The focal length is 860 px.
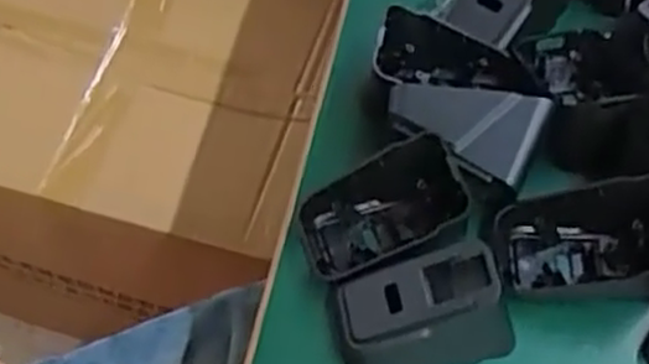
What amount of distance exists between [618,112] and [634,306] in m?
0.08

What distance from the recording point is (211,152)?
0.80 meters

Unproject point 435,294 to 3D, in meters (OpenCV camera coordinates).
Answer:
(0.042, 0.043, 0.330)

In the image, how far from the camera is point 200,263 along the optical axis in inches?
30.40

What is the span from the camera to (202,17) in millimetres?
918

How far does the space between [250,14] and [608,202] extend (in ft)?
1.95

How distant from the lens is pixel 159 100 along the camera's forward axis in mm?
825

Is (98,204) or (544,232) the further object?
(98,204)

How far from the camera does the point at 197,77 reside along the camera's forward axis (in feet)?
2.82

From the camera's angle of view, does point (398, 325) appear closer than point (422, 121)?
Yes

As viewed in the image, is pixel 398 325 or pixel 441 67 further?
pixel 441 67

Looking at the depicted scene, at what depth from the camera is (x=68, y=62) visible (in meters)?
0.86

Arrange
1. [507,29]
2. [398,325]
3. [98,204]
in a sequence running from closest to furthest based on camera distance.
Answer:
1. [398,325]
2. [507,29]
3. [98,204]

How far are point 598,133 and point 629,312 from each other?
75mm

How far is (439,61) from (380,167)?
0.07 meters

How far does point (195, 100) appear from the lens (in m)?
0.83

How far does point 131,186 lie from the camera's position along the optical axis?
0.77 m

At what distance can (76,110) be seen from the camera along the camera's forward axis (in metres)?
0.83

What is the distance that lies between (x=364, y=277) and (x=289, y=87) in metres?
0.49

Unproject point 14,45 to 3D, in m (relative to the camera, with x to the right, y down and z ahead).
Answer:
(-0.320, -0.141, 0.874)

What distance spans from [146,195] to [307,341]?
1.472 ft

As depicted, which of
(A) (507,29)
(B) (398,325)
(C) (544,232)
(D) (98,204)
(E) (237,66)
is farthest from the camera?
(E) (237,66)

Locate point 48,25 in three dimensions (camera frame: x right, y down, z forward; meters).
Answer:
(-0.285, -0.162, 0.881)
